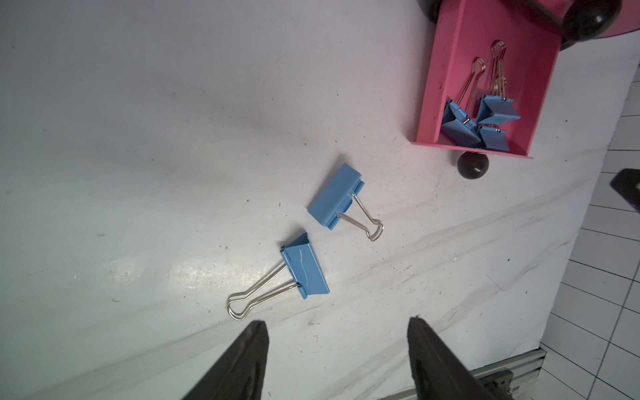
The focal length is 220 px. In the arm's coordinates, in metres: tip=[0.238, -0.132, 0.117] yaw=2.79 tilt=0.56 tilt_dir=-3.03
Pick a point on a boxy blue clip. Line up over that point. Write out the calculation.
Boxy blue clip: at (338, 195)
Spot straight below the gripper: (266, 239)
Offset right in the picture ≈ 0.059 m
Offset up in the picture ≈ 0.031 m
Picture right, in the arm's axes = (cos(yaw), sin(yaw)) = (cos(2.79), sin(2.79)) = (-0.939, 0.344)
Picture up, in the arm's axes = (-sin(yaw), cos(yaw)) = (-0.344, -0.939)
Move = offset right * picture right + offset up * picture up = 0.059 * (-0.939, 0.344) + 0.031 * (-0.344, -0.939) = (-0.066, -0.009) m
New position = tip + move = (0.238, -0.132) + (-0.066, -0.009) = (0.172, -0.141) m
Length of the move = sqrt((-0.066)^2 + (-0.009)^2) = 0.067 m
Lined up already (within 0.02 m)? 0.067 >= 0.02, so no
